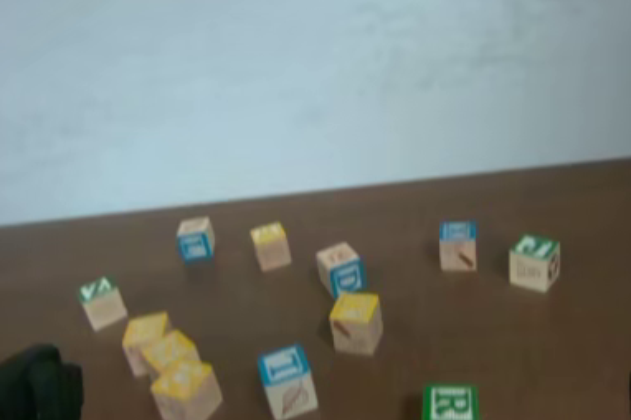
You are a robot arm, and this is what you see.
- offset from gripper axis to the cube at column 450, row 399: 68mm to the right, 167mm down.
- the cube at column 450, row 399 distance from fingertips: 237mm.
